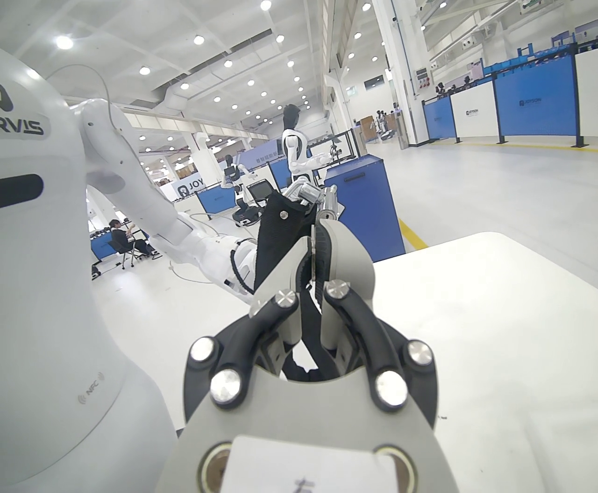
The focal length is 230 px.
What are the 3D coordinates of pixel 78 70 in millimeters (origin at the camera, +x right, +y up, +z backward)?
(-3518, 2605, -3332)

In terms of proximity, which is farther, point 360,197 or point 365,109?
point 365,109

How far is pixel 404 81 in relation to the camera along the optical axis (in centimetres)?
393.4

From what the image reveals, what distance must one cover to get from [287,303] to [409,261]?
28.87 inches

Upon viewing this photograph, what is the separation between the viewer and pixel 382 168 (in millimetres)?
1444

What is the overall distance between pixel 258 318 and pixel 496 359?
1.608 feet

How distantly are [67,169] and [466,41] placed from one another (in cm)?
727.8

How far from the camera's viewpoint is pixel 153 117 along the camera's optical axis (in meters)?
5.405

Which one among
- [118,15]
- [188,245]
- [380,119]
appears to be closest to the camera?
[188,245]

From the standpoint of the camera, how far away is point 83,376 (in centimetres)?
23.8

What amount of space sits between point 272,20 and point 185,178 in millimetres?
4025

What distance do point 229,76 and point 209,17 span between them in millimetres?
1831

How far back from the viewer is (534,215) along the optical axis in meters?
1.591

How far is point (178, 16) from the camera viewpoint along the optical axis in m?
3.351

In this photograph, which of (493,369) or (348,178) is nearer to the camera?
(493,369)

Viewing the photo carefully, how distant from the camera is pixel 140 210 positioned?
1.564 ft

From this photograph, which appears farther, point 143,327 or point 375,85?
point 375,85

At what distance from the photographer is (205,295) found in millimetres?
2773

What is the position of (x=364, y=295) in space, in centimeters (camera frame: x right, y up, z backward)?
(3.1, -2.8, -9.8)

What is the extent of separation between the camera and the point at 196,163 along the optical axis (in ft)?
19.033

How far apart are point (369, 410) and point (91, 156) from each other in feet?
1.745

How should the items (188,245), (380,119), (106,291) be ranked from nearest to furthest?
(188,245) < (106,291) < (380,119)

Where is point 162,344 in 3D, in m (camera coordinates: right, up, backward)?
(-1.307, -1.111, -2.139)
